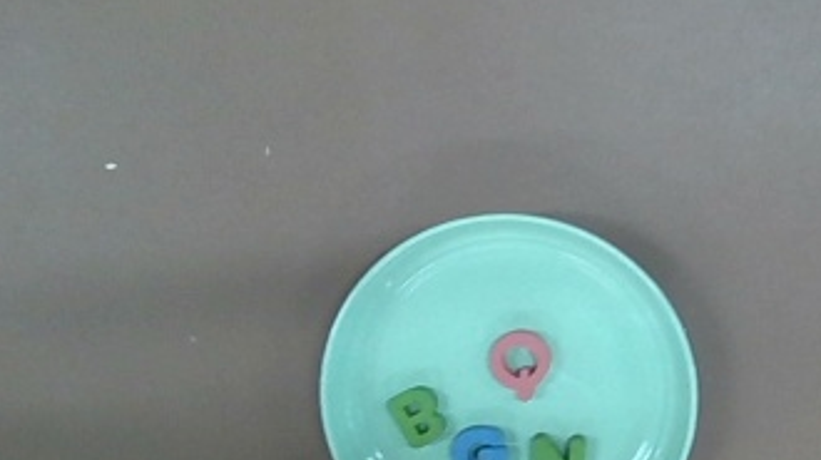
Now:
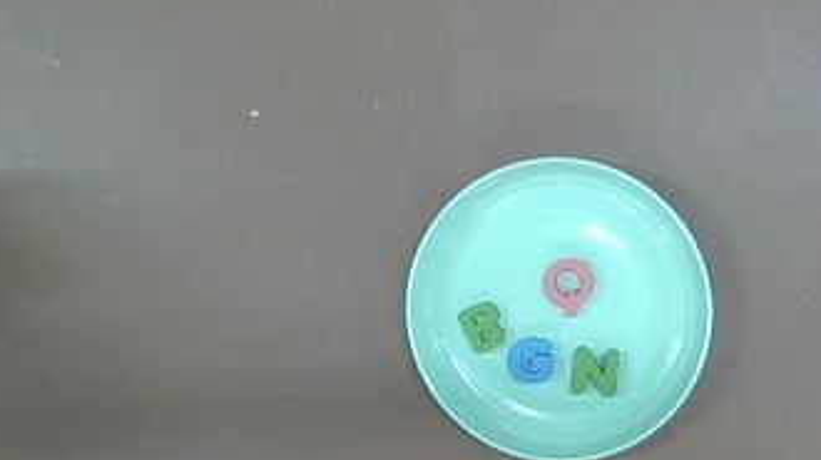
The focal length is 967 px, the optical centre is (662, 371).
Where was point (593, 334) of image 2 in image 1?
[553, 418]
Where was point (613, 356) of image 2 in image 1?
[578, 443]
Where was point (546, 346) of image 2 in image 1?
[496, 436]
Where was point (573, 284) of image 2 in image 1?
[525, 361]
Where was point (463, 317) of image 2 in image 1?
[393, 406]
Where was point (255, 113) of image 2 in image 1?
[110, 165]
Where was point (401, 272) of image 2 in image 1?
[312, 357]
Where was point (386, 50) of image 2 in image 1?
[273, 81]
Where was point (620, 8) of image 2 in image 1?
[567, 19]
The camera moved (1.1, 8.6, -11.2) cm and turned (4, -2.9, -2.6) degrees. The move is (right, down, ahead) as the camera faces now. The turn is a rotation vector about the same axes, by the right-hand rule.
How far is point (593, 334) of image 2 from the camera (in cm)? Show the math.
Match in image 1: (553, 418)
Lens distortion: small
Corrected for the turn = (553, 418) rotated by (-4, 2.9, 2.6) degrees = (598, 482)
Shift in y = 482 − 334 = 148 px
Pixels from centre = 482 − 371 = 111 px
Depth = (focal length × move down − pixels from centre × move ahead) ÷ shift = (967 × 8.6 − 111 × (-11.2)) ÷ 148 = (8316.2 − (-1243.2)) ÷ 148 = 9559.4 ÷ 148 = 64.6 cm
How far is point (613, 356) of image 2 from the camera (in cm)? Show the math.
Match in image 1: (578, 443)
Lens distortion: small
Corrected for the turn = (578, 443) rotated by (-4, 2.9, 2.6) degrees = (622, 508)
Shift in y = 508 − 356 = 152 px
Pixels from centre = 508 − 371 = 137 px
Depth = (focal length × move down − pixels from centre × move ahead) ÷ shift = (967 × 8.6 − 137 × (-11.2)) ÷ 152 = (8316.2 − (-1534.4)) ÷ 152 = 9850.6 ÷ 152 = 64.8 cm
